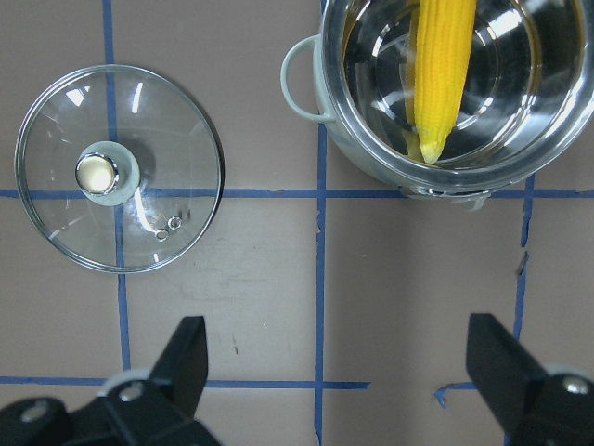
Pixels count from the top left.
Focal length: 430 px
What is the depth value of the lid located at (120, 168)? around 44.9 centimeters
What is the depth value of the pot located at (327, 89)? around 33.9 centimeters
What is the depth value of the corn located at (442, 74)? around 39.0 centimeters
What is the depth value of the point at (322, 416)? around 51.3 centimeters
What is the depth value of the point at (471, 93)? around 44.2 centimeters
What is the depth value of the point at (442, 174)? around 35.3 centimeters
